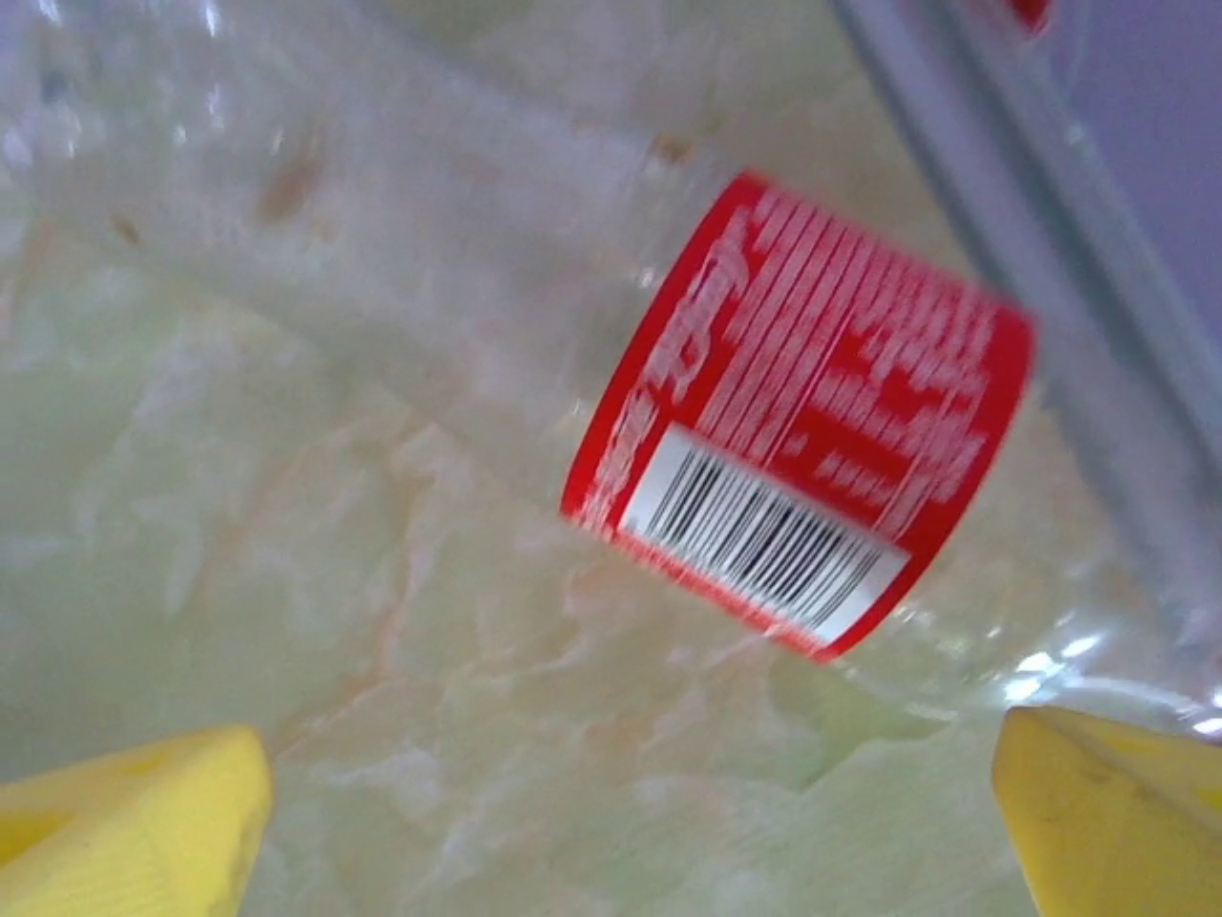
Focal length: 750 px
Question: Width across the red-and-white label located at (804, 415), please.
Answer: 4 cm

